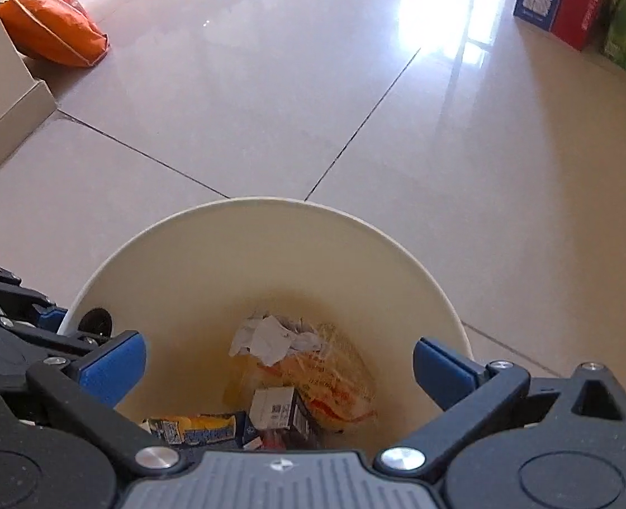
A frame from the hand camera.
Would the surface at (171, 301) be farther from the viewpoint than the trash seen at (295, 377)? no
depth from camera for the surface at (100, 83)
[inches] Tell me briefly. Measured from the camera, the surface at (100, 83) is 28.6 in away.
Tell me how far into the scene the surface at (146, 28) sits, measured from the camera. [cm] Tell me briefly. Looking through the camera, the surface at (146, 28) is about 82.0 cm away.
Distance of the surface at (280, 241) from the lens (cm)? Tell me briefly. Measured from the camera, the surface at (280, 241) is 28.4 cm away.
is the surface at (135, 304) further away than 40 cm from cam no
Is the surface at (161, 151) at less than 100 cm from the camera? yes
